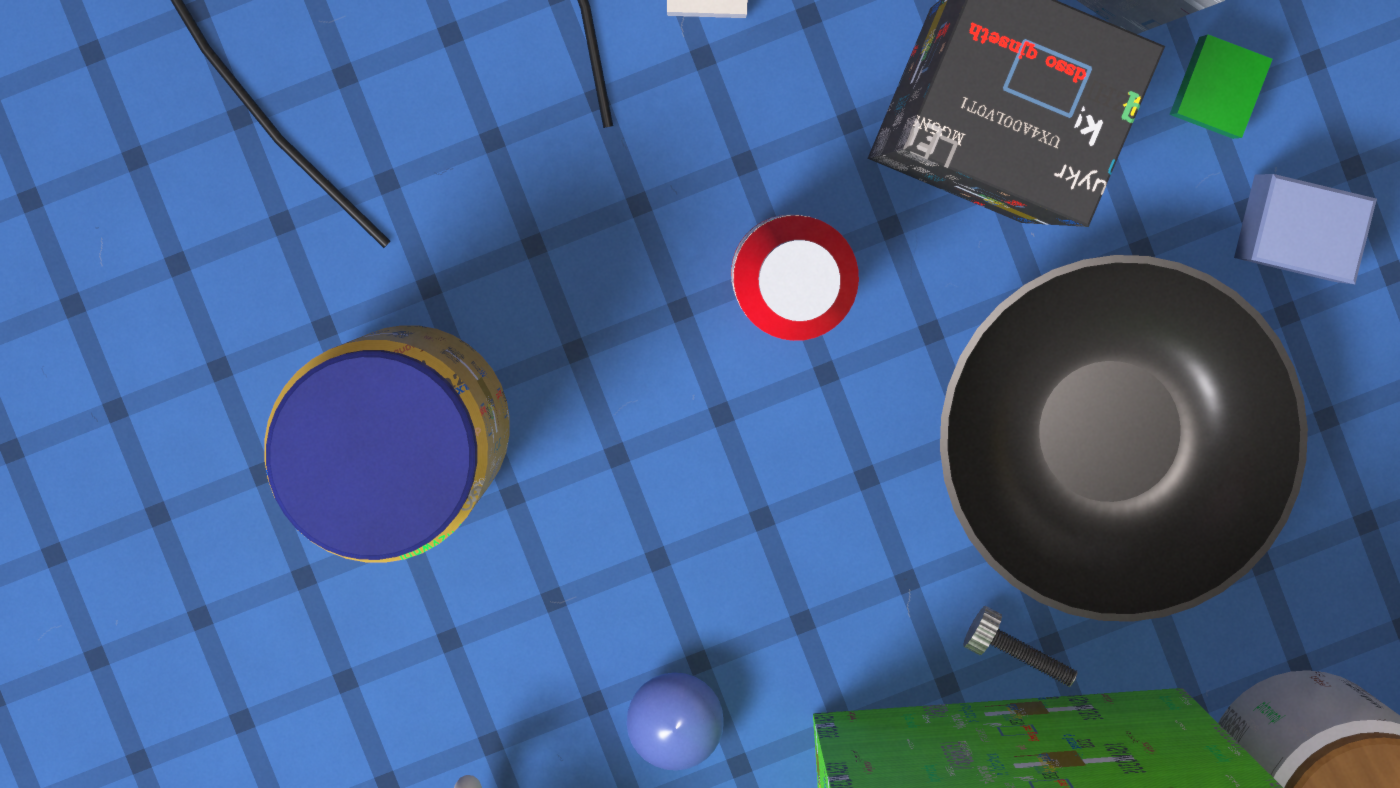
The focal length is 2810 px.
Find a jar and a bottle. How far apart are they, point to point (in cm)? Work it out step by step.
Jar: pixel (386, 442), depth ≈ 101.3 cm
Bottle: pixel (794, 277), depth ≈ 104.5 cm
Offset in the image plane ≈ 16.0 cm
Depth offset = 104.5 − 101.3 = 3.2 cm
Total distance = √(offset in the image plane² + depth offset²) = √(16.0² + 3.2²) = 16.3 cm
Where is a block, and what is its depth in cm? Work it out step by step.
Position in the image: (1305, 228)
Opposite edges: (1245, 214), (1365, 242)
Apparent span = √((1365 − 1245)² + (242 − 214)²) = 123 px
Real span ≈ 4.9 cm
Depth = focal length × real span ÷ apparent span = 2810 × 4.9 ÷ 123 = 111.9 cm
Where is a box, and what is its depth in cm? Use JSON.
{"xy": [1017, 106], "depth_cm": 95.8}
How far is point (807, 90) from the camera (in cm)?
115.4
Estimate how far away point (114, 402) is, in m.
1.162
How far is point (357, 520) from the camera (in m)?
1.015
